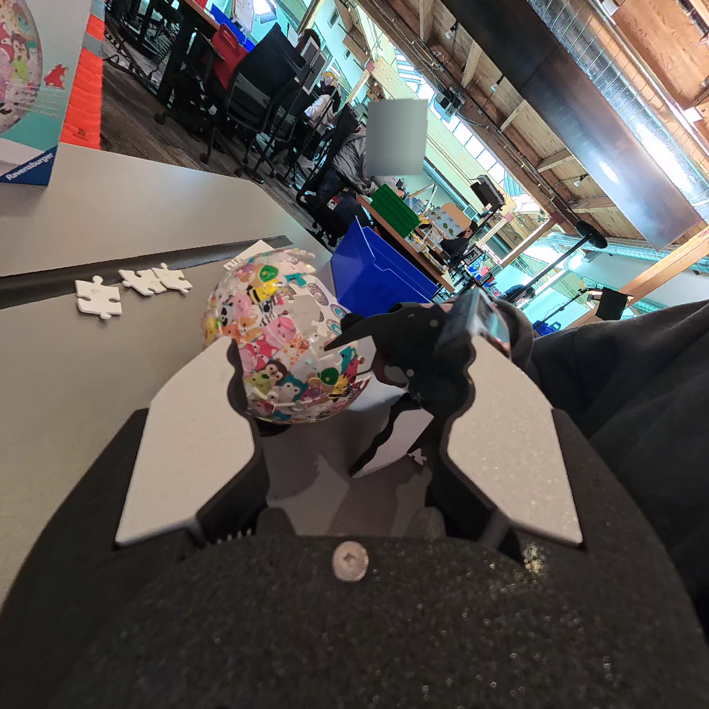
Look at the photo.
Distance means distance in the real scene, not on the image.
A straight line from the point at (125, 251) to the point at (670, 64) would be 15.7 ft long.
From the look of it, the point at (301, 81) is 8.6 ft from the camera.
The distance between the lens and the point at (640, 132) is 9.1 ft.
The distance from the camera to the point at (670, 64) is 9.1 ft.
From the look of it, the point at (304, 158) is 14.2 ft from the camera.
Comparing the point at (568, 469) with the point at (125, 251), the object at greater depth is the point at (125, 251).
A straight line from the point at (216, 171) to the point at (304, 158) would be 7.7 ft long.
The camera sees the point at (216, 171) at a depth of 8.1 ft.
